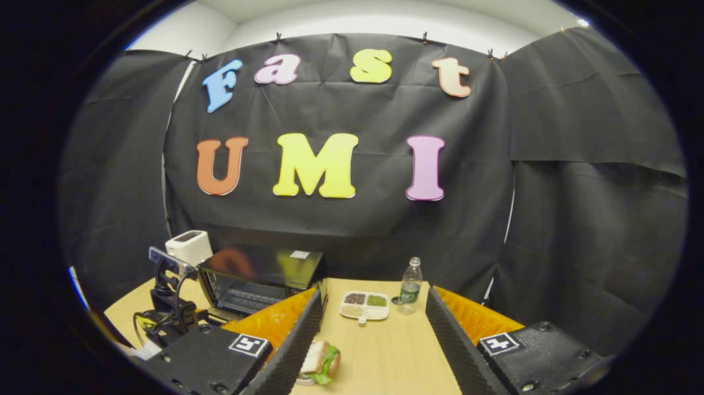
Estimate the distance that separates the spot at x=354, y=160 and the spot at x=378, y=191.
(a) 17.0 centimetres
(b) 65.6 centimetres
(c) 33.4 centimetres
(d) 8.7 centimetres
a
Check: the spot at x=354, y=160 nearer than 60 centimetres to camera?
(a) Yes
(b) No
b
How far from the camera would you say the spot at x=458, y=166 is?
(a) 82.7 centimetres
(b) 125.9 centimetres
a
